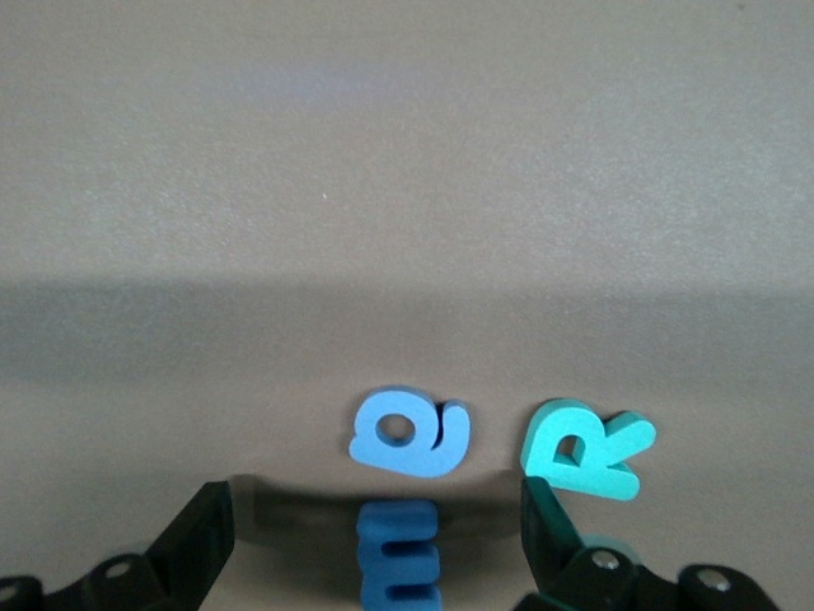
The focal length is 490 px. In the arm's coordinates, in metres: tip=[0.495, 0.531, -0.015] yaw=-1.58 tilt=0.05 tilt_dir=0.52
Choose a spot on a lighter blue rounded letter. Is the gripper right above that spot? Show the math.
Lighter blue rounded letter: pixel (411, 433)
Spot straight below the gripper: (377, 486)
Gap right in the image ≈ 0.012 m
Gap up in the image ≈ 0.024 m
Image right, in the arm's axes = (cos(yaw), sin(yaw)) = (cos(-1.58), sin(-1.58)) = (-0.009, -1.000)
Image up, in the arm's axes = (-sin(yaw), cos(yaw)) = (1.000, -0.009)
Move = gap right × image right + gap up × image up = 0.012 × (-0.009, -1.000) + 0.024 × (1.000, -0.009) = (0.024, -0.012) m
Goal = tip + move = (0.495, 0.531) + (0.024, -0.012) = (0.519, 0.519) m
Length of the move = √(0.024² + (-0.012)²) = 0.027 m
Lined up (within 0.02 m)? 0.027 ≥ 0.02, so no
